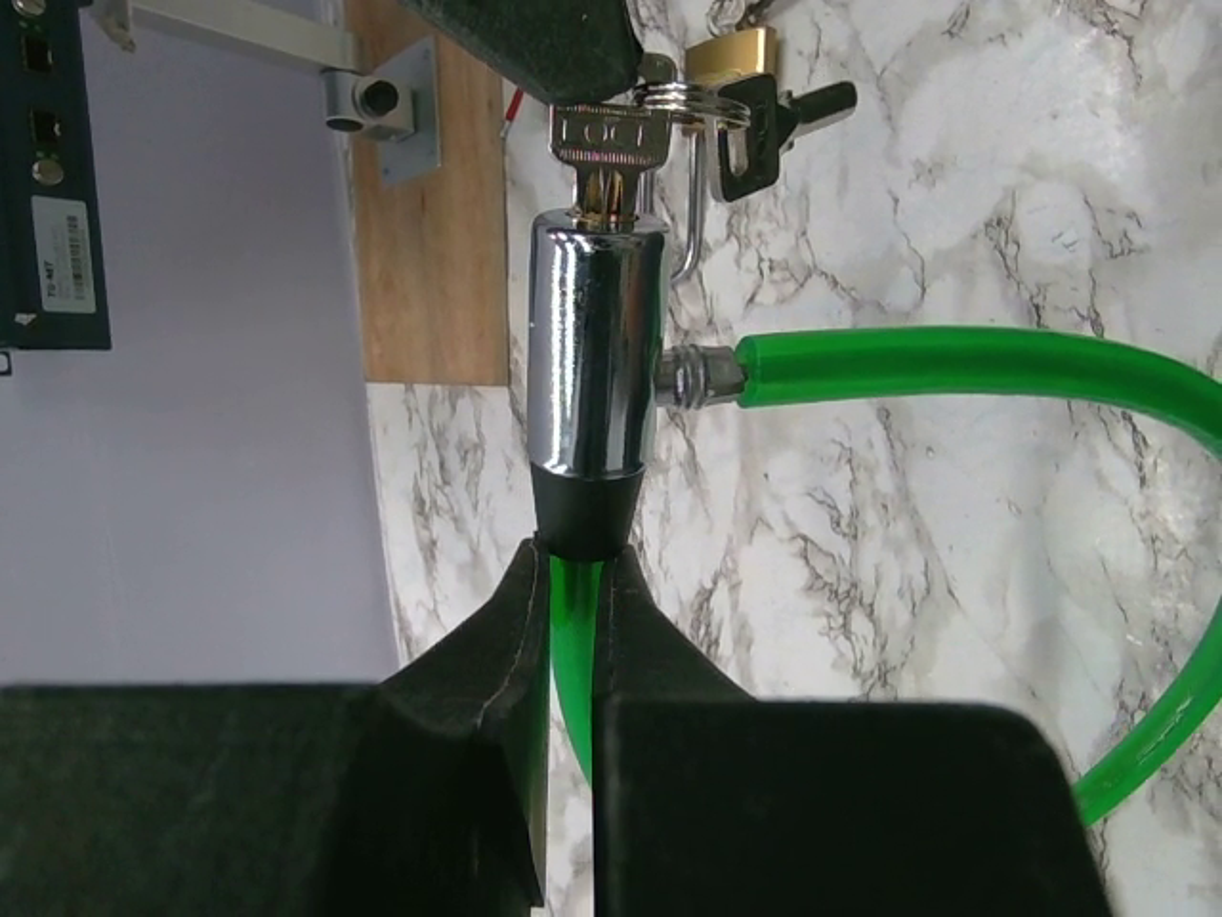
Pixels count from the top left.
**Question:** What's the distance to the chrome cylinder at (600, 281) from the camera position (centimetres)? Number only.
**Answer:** 10.8

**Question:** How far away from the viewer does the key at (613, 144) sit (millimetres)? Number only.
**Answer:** 109

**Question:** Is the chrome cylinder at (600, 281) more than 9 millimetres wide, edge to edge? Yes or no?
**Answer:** Yes.

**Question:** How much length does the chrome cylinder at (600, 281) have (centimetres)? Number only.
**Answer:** 3.9

